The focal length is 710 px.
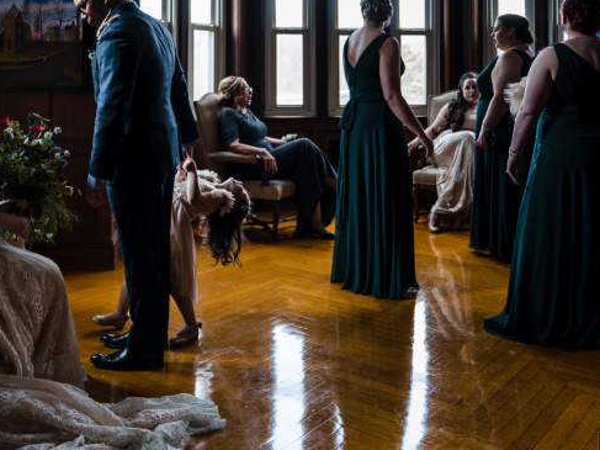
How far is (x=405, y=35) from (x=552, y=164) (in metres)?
5.03

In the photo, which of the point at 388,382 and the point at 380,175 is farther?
the point at 380,175

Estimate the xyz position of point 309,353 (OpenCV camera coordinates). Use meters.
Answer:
(0.04, 0.58, 3.20)

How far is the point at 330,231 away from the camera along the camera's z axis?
6517 millimetres

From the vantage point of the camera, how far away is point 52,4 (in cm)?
453

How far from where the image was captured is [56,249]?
4.78 metres

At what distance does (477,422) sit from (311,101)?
226 inches

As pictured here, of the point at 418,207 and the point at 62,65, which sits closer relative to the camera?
the point at 62,65

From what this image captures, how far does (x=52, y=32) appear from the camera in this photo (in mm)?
4559

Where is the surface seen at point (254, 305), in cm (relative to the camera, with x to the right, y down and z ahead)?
(-26, 46, 401)

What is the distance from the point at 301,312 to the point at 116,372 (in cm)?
123

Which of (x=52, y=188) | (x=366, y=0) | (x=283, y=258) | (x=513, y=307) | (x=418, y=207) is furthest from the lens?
(x=418, y=207)

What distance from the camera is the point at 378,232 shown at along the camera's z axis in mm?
4156

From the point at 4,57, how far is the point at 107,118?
7.65 feet

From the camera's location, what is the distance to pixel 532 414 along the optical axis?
255cm

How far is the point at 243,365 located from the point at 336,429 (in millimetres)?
733

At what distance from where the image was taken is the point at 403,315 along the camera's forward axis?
385 centimetres

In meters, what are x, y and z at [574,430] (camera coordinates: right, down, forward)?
(0.92, 0.69, 2.43)

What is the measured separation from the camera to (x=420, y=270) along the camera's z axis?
4937 millimetres

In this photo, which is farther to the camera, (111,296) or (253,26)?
(253,26)

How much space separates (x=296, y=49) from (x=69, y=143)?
3.65m

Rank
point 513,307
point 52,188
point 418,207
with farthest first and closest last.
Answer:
1. point 418,207
2. point 513,307
3. point 52,188

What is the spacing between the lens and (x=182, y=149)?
3.20 m
